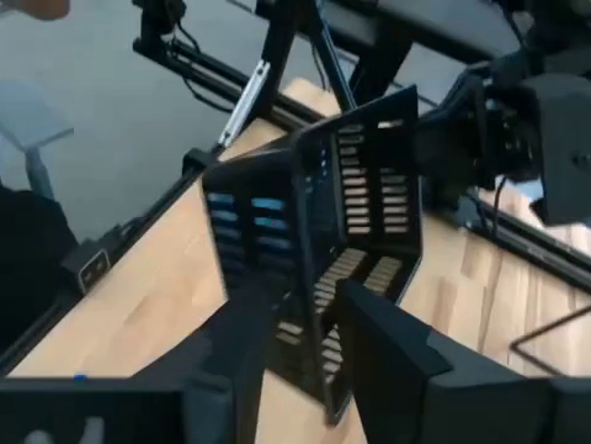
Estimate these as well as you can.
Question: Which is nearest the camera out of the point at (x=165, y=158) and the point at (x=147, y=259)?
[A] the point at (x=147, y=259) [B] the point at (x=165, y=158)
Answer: [A] the point at (x=147, y=259)

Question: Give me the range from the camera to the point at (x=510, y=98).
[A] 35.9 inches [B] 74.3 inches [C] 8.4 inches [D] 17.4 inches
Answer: [C] 8.4 inches

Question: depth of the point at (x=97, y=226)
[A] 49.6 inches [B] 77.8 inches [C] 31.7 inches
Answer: [A] 49.6 inches

